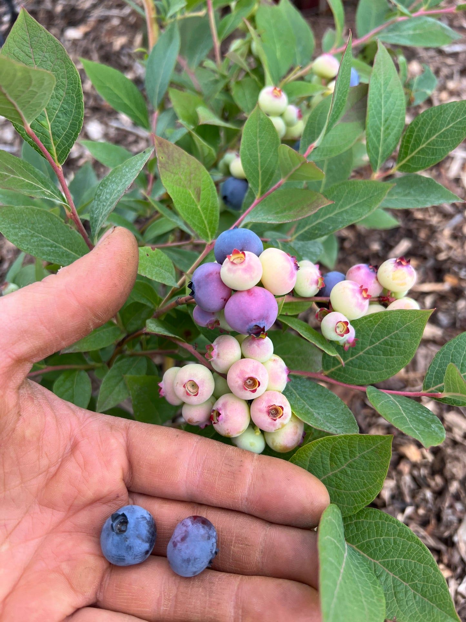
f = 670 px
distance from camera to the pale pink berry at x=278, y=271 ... 8.3 inches
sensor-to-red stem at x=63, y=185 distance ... 9.1 inches
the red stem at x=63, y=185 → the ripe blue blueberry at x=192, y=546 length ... 5.2 inches
